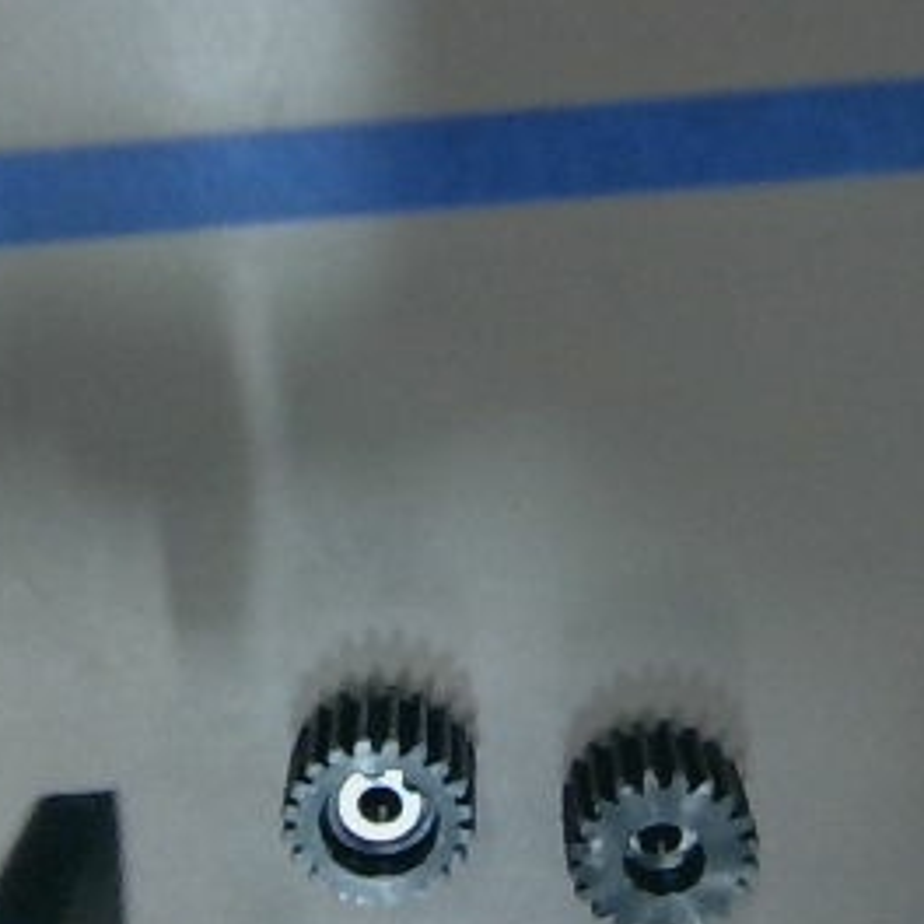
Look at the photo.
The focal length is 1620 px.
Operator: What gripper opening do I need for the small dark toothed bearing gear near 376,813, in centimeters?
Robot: 2.1
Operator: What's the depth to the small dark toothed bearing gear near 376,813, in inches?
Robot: 7.3
